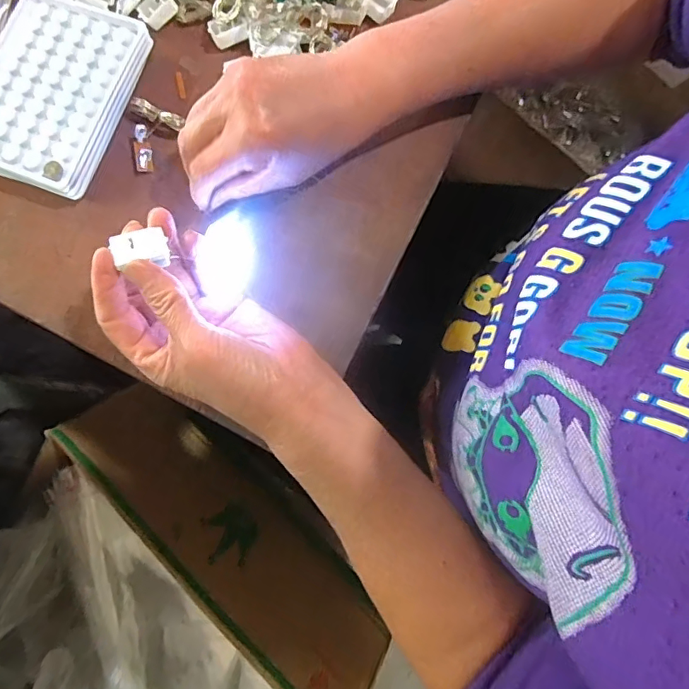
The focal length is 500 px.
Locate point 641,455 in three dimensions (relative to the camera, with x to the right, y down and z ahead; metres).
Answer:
(0.095, 0.035, 0.184)

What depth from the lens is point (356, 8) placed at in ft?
1.069

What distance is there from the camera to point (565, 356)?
227 millimetres

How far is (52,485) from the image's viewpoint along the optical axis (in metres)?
0.565

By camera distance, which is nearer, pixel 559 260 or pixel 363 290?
pixel 559 260

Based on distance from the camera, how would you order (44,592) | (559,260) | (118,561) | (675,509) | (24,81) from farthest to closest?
(118,561), (44,592), (24,81), (559,260), (675,509)

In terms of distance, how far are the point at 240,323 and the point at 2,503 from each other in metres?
0.605

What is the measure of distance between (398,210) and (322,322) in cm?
8.7

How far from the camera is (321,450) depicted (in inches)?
10.39

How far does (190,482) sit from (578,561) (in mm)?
432

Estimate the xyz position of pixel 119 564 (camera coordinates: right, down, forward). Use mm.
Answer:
(-266, 254, 578)

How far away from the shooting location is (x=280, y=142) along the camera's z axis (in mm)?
254

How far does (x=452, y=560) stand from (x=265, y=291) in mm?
177

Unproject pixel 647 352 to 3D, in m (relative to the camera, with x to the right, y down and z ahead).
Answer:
(0.113, 0.001, 0.211)

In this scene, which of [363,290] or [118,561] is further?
[118,561]

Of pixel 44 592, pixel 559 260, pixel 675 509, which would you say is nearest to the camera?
pixel 675 509

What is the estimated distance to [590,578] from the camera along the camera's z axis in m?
0.213

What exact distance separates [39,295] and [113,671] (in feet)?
1.534

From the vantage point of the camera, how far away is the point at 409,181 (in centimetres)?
32.3

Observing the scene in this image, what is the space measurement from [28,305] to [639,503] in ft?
1.098

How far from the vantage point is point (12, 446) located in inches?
27.25

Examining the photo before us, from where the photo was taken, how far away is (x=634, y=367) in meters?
0.208

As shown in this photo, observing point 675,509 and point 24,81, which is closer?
point 675,509
